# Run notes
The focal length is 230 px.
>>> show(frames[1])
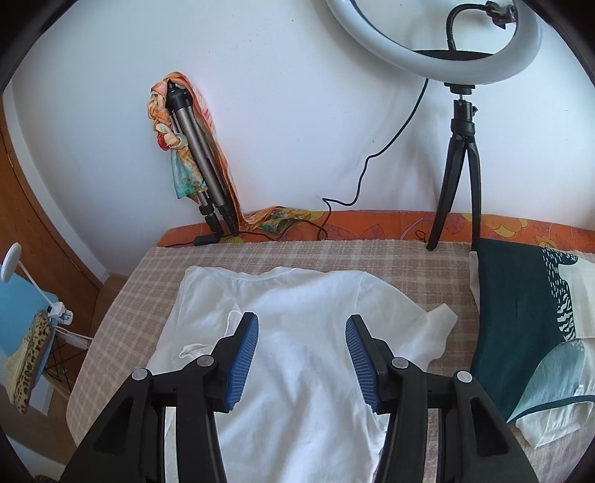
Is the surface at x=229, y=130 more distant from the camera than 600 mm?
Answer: Nope.
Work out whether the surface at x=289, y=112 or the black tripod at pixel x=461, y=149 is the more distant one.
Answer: The surface at x=289, y=112.
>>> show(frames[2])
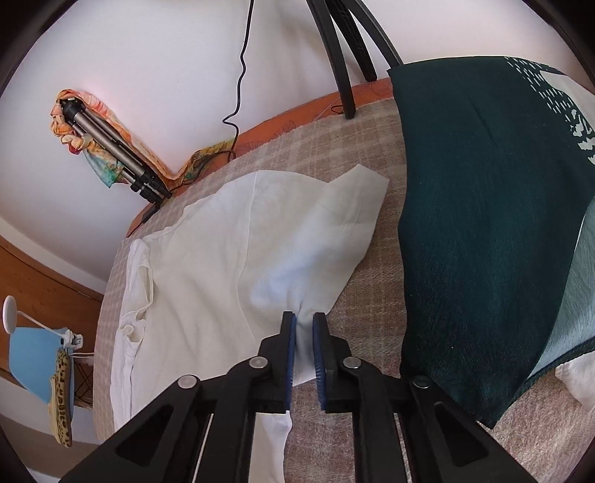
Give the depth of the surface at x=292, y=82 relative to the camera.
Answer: 241 mm.
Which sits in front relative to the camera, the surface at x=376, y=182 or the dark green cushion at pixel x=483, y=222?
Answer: The dark green cushion at pixel x=483, y=222.
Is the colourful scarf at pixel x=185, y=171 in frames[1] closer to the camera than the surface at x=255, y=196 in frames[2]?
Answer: Nope.
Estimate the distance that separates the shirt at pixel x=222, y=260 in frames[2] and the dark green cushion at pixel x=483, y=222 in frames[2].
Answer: 178 mm.
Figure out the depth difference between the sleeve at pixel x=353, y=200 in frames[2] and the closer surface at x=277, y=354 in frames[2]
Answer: 43 mm.
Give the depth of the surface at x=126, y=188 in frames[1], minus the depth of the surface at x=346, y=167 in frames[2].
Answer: 344 mm.
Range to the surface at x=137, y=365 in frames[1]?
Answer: 275 mm.
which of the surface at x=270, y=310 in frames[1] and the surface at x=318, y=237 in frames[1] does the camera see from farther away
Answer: The surface at x=318, y=237 in frames[1].
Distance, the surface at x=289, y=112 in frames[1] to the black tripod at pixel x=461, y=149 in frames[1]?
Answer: 242 mm.
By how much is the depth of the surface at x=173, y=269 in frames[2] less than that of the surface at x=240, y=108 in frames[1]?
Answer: 91 mm.
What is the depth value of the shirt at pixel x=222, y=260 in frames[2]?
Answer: 183 mm.
